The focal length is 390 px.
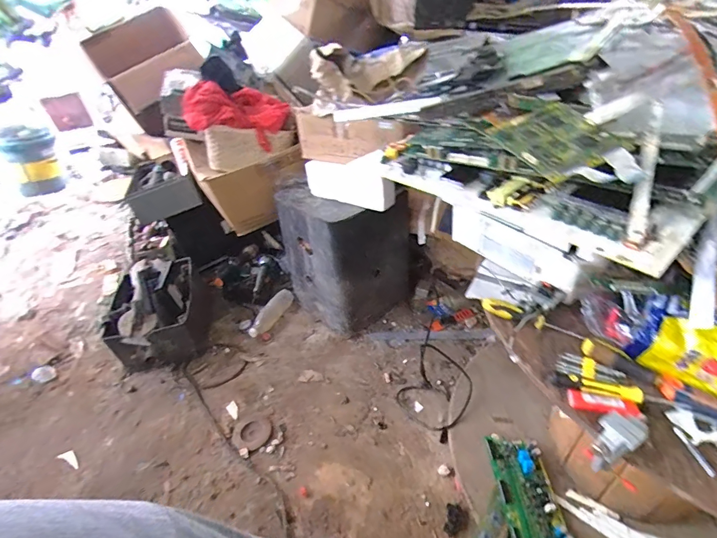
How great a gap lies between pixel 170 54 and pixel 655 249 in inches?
61.94

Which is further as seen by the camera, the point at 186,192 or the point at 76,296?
the point at 76,296

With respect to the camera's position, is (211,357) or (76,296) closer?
(211,357)

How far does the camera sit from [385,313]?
4.104 feet

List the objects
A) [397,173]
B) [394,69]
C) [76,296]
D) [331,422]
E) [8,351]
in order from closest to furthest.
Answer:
[397,173] < [394,69] < [331,422] < [8,351] < [76,296]

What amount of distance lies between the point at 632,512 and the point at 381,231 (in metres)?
0.816

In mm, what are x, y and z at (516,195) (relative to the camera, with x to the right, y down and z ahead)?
(196, -91, 483)

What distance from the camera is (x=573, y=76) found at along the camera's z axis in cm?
52.0

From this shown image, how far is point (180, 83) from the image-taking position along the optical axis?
50.27 inches

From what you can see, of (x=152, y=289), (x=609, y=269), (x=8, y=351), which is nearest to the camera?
(x=609, y=269)

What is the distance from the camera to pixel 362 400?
3.436 feet

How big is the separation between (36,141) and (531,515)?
7.909 ft

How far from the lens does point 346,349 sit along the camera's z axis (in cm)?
117.7

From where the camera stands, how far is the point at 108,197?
2.074 metres

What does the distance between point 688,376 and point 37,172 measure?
2.512 metres

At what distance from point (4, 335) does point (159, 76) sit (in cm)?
101.0

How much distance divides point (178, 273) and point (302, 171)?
499 mm

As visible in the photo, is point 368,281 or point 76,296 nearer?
point 368,281

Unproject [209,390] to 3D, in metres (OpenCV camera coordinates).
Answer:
(-0.414, 0.338, 1.089)

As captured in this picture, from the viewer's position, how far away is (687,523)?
731 mm

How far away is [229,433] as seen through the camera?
3.266ft

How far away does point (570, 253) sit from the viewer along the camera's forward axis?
52.3cm

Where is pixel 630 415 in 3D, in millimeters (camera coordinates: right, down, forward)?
(300, 161, 430)
